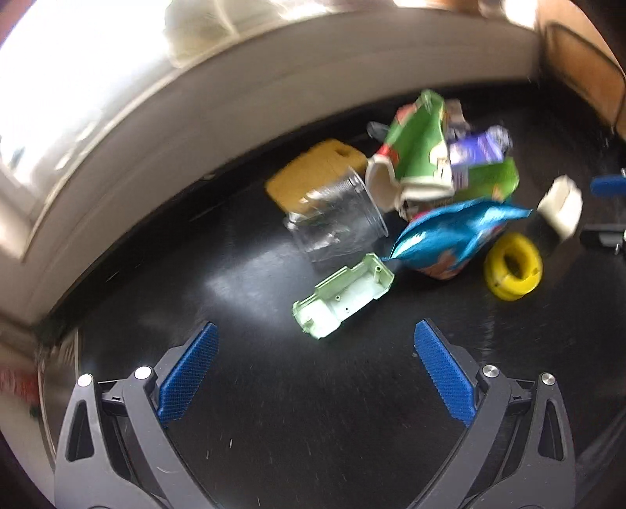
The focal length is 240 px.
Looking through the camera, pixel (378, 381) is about 16.2 cm away.
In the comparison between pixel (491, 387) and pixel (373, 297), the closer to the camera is pixel (491, 387).
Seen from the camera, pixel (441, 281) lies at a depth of 18.4 cm.
